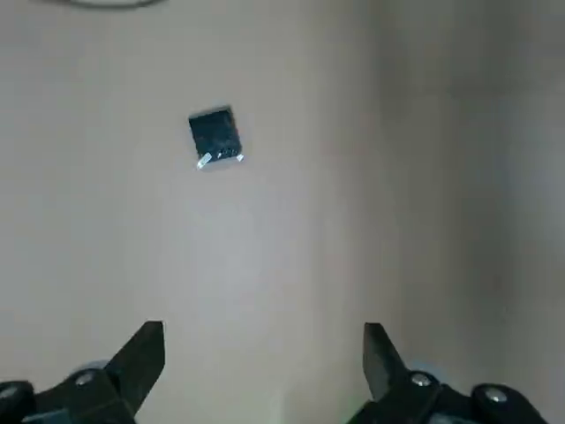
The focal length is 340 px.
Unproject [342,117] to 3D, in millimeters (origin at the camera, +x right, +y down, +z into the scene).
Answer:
(99, -169, 584)

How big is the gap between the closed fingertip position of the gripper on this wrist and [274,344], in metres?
0.537

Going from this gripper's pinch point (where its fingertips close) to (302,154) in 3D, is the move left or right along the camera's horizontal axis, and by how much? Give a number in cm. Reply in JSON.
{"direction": "right", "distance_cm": 4.0}

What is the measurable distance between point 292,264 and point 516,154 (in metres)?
0.437

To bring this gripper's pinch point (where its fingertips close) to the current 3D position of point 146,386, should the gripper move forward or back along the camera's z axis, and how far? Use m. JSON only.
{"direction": "back", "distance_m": 0.034}

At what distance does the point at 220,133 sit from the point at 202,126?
0.106 feet

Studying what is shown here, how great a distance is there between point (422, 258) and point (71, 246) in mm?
649

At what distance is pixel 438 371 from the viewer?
65.3 centimetres

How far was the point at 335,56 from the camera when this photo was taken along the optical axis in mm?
567

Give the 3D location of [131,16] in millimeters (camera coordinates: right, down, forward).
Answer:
(-254, -333, 564)

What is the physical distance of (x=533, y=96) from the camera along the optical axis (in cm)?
57.4

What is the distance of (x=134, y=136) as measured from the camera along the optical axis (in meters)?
0.598

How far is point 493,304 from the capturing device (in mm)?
635

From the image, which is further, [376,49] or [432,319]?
[432,319]

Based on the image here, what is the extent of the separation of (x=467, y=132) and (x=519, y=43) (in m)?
0.160

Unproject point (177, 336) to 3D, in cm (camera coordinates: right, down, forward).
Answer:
(-20.7, 23.2, 65.9)

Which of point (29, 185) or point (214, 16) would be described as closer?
point (214, 16)

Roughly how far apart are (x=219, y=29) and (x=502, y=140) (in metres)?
0.516

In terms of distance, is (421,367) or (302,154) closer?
(302,154)

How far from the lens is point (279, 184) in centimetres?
60.6

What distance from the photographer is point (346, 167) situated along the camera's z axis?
0.599 metres

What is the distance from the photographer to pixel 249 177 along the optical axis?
0.606 m

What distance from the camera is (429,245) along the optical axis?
618mm

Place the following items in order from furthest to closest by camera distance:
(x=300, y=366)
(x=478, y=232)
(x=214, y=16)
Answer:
(x=300, y=366), (x=478, y=232), (x=214, y=16)

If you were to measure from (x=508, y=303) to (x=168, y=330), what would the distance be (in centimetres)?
64.6

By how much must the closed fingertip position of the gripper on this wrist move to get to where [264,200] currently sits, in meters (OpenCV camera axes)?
(-0.027, -0.081, 0.456)

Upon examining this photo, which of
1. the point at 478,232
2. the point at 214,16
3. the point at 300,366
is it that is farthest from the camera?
the point at 300,366
